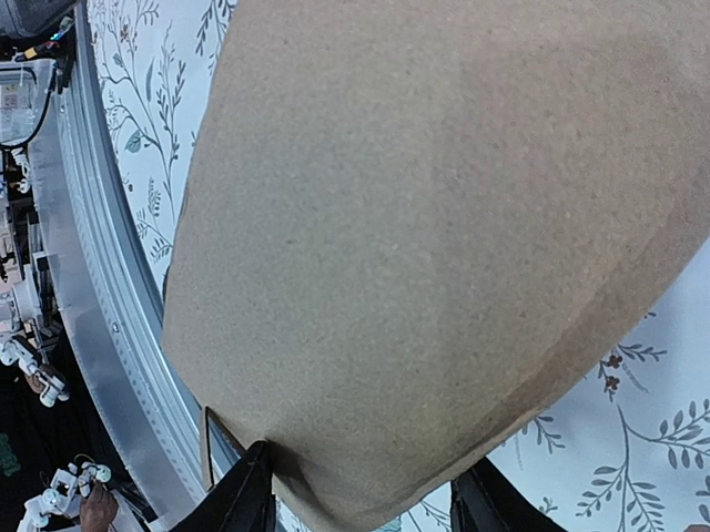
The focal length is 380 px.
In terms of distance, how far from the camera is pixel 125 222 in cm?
25.2

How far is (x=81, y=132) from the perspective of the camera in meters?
0.30

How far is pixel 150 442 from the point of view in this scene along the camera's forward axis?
35.7 centimetres

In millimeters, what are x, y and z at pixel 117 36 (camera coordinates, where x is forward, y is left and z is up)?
(218, 188, 178)

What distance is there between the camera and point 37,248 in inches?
25.55

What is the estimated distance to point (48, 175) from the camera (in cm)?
45.8

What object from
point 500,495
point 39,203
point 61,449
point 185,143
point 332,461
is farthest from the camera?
point 61,449

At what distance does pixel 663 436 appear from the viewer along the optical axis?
74 mm

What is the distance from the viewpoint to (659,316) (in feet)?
0.24

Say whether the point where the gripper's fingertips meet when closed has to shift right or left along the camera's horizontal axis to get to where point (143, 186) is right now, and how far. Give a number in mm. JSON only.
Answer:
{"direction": "left", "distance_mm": 139}

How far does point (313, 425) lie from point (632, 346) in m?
0.08

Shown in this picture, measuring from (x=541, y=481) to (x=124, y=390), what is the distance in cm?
42.9

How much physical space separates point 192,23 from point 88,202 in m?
0.25

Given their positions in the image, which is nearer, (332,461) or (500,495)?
(500,495)

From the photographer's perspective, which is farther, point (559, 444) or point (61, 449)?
point (61, 449)

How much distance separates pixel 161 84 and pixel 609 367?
244 mm

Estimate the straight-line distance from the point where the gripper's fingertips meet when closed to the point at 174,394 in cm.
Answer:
22.5

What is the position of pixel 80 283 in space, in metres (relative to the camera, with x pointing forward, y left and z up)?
(0.392, 0.351, -0.025)

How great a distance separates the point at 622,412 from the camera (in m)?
0.08

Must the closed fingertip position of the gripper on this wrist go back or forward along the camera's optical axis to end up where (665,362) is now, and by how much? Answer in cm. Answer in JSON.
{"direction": "back", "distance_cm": 2.0}

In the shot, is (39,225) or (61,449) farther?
(61,449)

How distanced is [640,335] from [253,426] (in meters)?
0.11

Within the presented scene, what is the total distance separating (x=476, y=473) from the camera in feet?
0.24

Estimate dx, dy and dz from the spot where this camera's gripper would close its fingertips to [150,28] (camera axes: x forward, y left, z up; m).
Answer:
(0.090, 0.132, 0.202)

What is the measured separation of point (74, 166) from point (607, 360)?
458 millimetres

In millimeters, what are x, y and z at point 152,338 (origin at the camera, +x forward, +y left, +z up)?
(261, 158, -58)

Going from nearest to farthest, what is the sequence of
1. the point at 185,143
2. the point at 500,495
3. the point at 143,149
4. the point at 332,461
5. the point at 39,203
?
the point at 500,495
the point at 332,461
the point at 185,143
the point at 143,149
the point at 39,203
